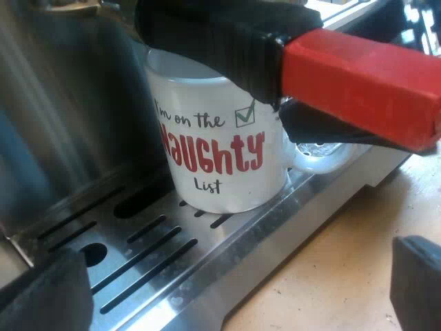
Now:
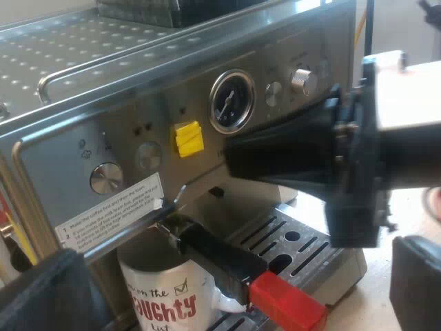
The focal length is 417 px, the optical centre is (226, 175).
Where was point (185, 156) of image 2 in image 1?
out of view
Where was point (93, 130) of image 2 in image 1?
out of view
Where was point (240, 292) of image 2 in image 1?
[265, 69]
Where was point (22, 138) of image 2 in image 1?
out of view
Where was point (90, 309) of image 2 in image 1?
on the gripper
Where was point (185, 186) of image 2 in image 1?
out of view
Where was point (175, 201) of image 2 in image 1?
out of view
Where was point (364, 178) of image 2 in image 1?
out of view
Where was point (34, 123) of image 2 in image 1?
out of view
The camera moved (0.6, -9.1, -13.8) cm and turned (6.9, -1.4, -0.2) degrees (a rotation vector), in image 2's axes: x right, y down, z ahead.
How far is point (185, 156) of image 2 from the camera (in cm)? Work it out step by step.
In image 1: out of view, so can't triangulate
Estimated depth: about 27.3 cm
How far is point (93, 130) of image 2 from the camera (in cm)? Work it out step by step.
In image 1: out of view, so can't triangulate
Estimated depth: about 22.2 cm
